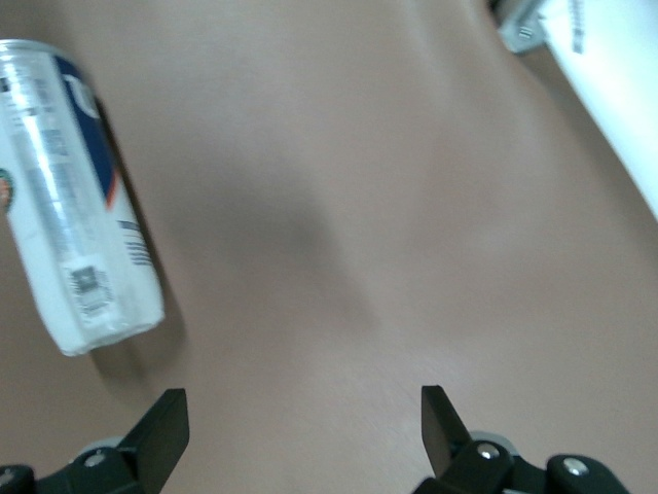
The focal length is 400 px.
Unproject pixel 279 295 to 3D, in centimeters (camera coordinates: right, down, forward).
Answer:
(-4.1, 3.7, 31.4)

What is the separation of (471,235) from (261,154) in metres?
0.183

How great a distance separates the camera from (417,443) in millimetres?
300

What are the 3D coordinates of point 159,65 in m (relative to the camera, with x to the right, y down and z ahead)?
(-0.147, -0.157, 0.339)

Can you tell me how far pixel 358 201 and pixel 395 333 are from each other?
0.360ft

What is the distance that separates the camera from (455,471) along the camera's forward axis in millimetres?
95

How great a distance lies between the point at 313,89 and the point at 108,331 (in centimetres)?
24.3

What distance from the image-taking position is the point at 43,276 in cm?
25.9

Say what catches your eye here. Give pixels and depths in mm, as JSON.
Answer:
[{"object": "can", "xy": [73, 196], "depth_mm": 269}]

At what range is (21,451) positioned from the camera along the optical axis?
0.974ft

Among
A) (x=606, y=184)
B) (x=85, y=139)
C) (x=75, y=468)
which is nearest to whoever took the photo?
(x=75, y=468)

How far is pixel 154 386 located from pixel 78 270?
0.106m

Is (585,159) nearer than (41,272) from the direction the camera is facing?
No

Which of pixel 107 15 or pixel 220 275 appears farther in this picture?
pixel 107 15

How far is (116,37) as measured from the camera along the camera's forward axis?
1.120ft

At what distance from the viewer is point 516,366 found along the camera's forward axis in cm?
30.9

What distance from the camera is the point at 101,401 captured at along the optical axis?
0.302 m

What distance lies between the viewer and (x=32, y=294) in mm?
310
